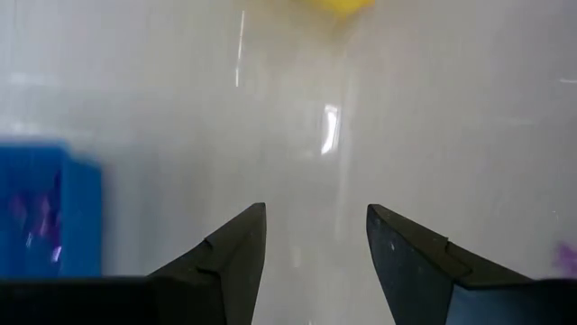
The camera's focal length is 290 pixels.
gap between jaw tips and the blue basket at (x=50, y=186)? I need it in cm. 23.3 cm.
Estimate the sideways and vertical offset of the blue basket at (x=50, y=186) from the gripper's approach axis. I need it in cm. 20.1 cm to the left / 3.8 cm down.
